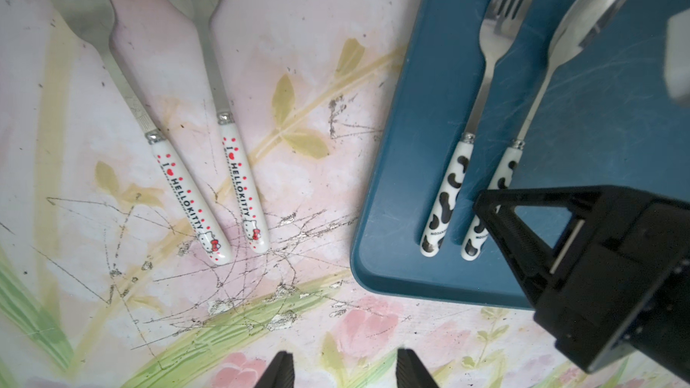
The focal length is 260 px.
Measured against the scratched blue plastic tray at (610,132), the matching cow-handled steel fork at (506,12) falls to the left in the image.
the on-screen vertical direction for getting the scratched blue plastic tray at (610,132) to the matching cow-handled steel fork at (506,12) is up
